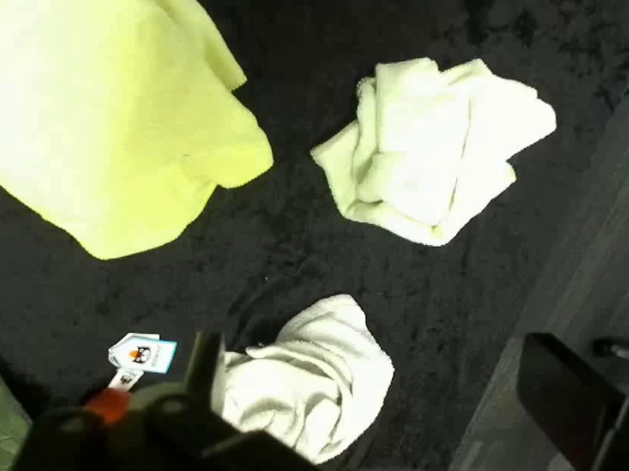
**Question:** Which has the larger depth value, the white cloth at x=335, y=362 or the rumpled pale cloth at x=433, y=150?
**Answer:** Looks like the white cloth.

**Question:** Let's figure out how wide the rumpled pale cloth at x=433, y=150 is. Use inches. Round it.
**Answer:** Probably around 5 inches.

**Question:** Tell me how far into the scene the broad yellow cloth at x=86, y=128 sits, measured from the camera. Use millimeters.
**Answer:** Somewhere near 344 millimeters.

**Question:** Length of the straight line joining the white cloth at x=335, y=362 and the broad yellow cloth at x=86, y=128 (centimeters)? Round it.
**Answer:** About 26 centimeters.

